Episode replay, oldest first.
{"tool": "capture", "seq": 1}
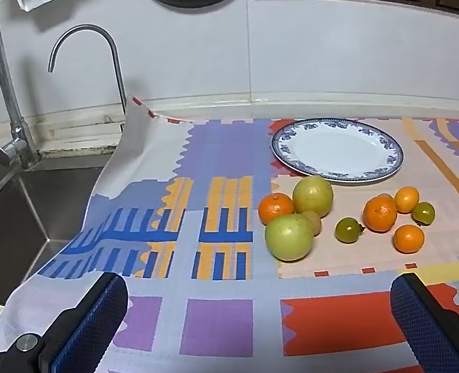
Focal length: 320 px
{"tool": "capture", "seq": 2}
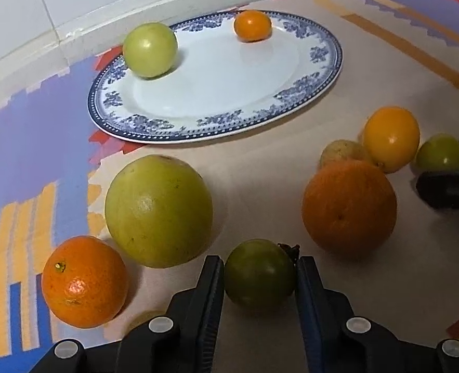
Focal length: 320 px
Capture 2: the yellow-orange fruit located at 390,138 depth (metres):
0.144
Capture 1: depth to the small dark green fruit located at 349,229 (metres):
0.326
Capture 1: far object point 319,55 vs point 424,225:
point 319,55
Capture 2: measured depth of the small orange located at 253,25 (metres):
0.270
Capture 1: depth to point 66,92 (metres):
0.622
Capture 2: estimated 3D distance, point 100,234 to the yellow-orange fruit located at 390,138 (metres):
0.164
